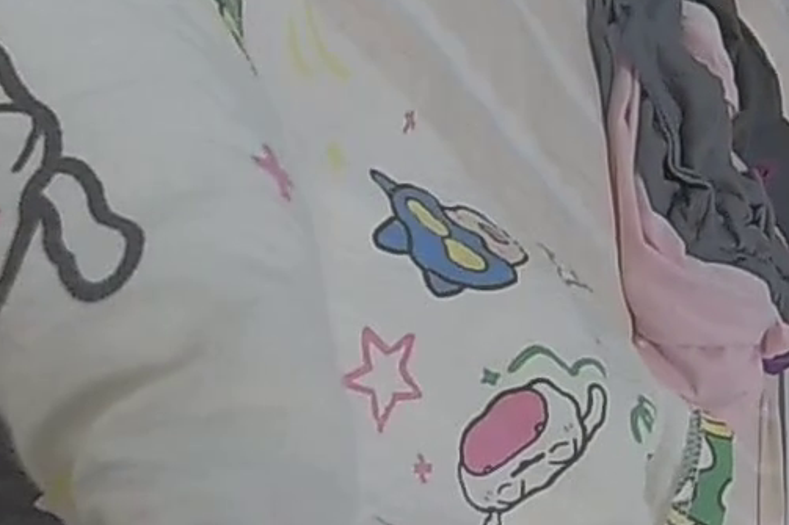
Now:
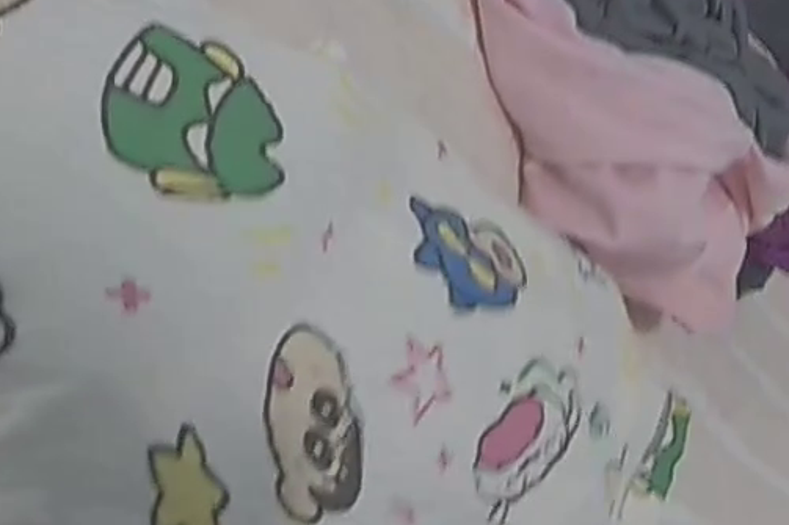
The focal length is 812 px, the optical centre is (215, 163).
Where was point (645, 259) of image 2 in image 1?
[712, 402]
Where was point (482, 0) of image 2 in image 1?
[625, 235]
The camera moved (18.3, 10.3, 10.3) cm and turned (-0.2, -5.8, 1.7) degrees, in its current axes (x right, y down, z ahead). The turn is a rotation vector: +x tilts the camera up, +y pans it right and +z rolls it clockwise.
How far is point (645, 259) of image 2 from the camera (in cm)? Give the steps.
Same point in image 1: (712, 402)
Lens distortion: too large to triangulate
Depth: about 34.4 cm
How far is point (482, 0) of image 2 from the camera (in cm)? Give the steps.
Same point in image 1: (625, 235)
Lens distortion: too large to triangulate
Depth: about 33.3 cm
